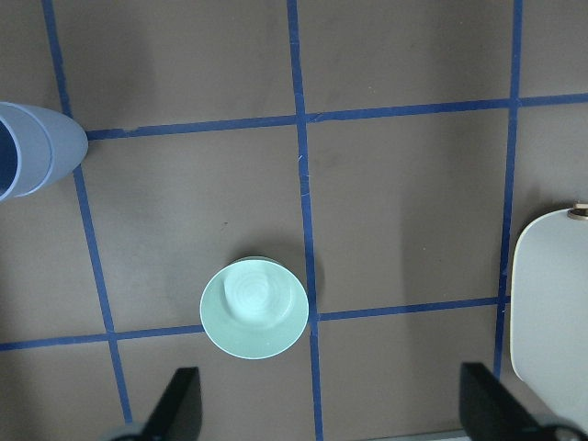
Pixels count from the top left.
Query: What is the depth value of the point at (402,159), in inches?
Result: 18.9
Query: What's the z-distance of the point at (59,301) from the camera, in inches?
Result: 19.7
Query: The point at (471,126) from the point at (138,119), distance, in inches?
Result: 14.3
Query: Find the distance between the point at (138,119) and the camera. I need it in inches.
Result: 17.9
Query: the camera and the point at (17,364) more than 51 inches apart?
Result: No
Query: How far from the camera would you say the point at (157,107) is, in inches?
Result: 17.8
Query: What distance separates the point at (402,159) from the point at (17,364), in inches?
Result: 20.6
Query: Compute the norm of the vector from the point at (20,375) to the point at (157,107). I need it in inches.
Result: 14.6
